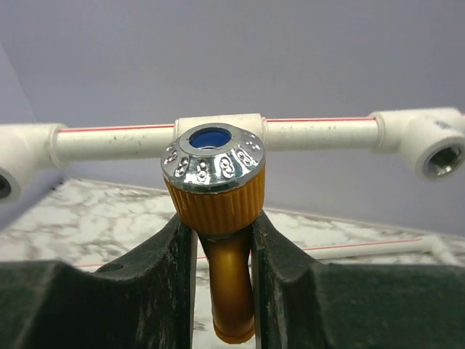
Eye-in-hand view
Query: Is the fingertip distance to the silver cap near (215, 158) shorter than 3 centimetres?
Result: No
